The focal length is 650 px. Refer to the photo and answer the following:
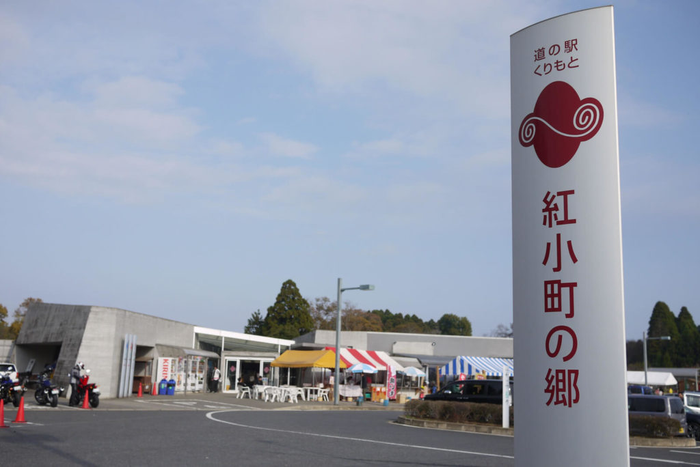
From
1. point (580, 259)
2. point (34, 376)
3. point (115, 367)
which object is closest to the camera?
point (580, 259)

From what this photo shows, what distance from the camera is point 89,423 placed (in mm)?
17125

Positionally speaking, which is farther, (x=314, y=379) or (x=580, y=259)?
(x=314, y=379)

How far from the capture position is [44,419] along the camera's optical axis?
17.8m

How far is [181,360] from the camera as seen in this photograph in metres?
38.0

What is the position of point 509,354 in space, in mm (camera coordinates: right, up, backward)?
(13719, -10429, -55469)

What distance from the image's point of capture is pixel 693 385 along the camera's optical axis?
66188mm

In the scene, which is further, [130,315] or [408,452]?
[130,315]

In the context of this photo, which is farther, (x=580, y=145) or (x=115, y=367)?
(x=115, y=367)

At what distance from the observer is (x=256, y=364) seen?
4469cm

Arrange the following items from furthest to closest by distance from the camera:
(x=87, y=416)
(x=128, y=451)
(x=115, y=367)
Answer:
(x=115, y=367)
(x=87, y=416)
(x=128, y=451)

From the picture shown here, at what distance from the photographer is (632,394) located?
21.8 m

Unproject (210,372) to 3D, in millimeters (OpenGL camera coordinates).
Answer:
(-9114, -9114, -42281)

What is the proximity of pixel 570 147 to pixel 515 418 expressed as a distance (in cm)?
258

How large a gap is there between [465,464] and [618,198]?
780 centimetres

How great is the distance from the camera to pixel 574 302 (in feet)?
18.6

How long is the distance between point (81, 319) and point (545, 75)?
27.5 m

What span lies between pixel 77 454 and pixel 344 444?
580 centimetres

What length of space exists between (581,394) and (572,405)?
12 centimetres

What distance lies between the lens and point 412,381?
159 ft

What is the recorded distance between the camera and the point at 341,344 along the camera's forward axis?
51.7 meters

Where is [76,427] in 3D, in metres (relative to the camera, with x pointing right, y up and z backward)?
(-6.69, -4.76, -15.80)

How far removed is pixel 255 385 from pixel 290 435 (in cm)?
2169
